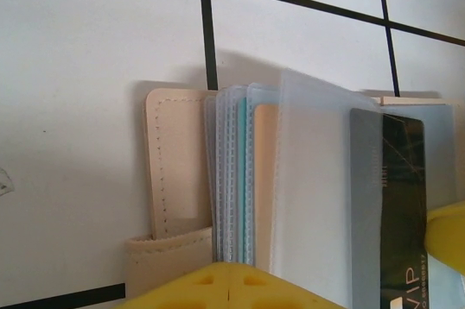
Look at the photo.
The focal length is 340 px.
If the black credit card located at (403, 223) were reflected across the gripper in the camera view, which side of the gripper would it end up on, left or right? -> left
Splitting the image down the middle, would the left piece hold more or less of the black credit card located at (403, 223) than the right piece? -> less
